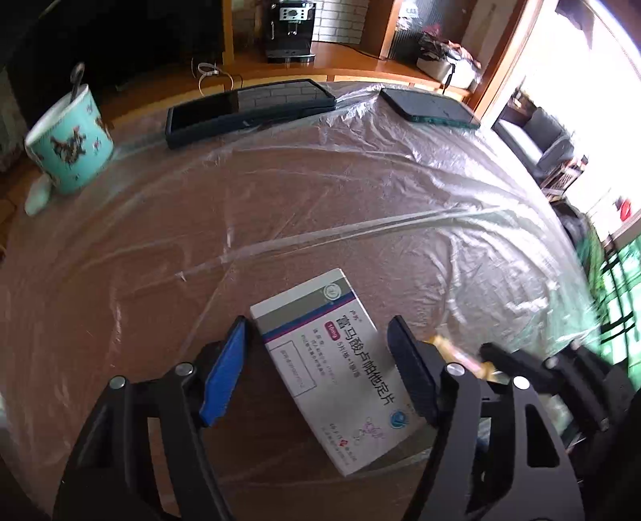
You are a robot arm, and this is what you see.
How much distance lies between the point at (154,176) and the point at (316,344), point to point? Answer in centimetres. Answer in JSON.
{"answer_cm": 17.4}
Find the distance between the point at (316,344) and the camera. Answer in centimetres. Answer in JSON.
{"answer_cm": 10.3}
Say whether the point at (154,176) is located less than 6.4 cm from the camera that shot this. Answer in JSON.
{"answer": false}
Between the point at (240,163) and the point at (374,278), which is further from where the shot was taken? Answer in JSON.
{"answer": "point at (240,163)"}
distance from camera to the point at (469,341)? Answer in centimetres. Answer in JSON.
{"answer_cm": 13.1}
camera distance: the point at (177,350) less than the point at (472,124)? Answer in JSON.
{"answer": true}
